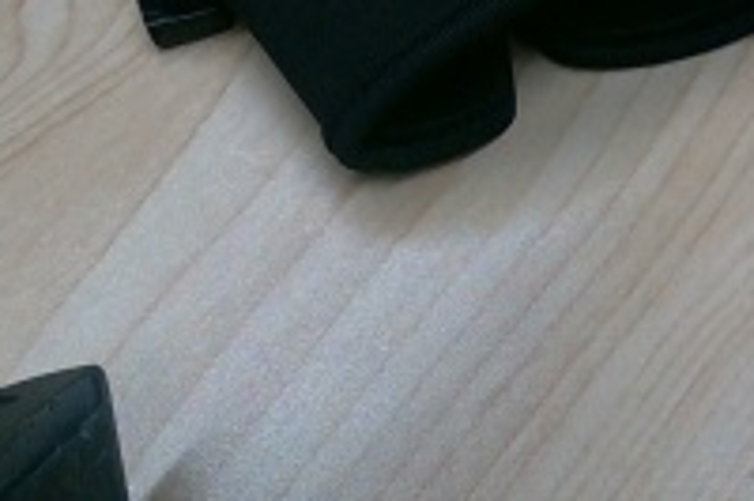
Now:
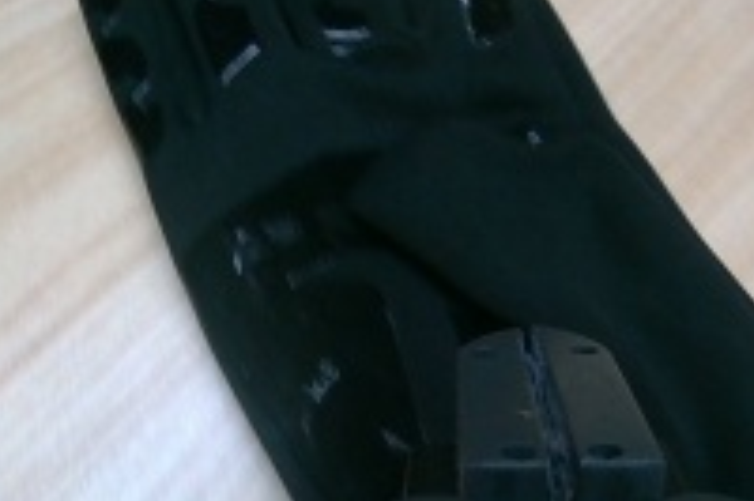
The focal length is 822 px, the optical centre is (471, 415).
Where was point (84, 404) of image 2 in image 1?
out of view
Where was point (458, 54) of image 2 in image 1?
out of view
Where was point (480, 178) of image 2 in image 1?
out of view
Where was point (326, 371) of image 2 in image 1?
out of view
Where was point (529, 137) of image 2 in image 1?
out of view
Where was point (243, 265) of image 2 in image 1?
out of view
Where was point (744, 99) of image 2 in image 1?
out of view
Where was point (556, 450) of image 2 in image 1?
on the gripper
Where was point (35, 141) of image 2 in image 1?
out of view
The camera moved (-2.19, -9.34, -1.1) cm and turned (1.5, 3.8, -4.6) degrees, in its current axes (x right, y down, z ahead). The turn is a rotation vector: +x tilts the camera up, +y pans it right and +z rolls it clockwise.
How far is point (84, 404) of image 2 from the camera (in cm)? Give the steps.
Same point in image 1: out of view, so can't triangulate
Estimated depth: about 14.6 cm
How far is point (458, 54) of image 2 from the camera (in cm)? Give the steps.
Same point in image 1: out of view, so can't triangulate
Estimated depth: about 17.3 cm
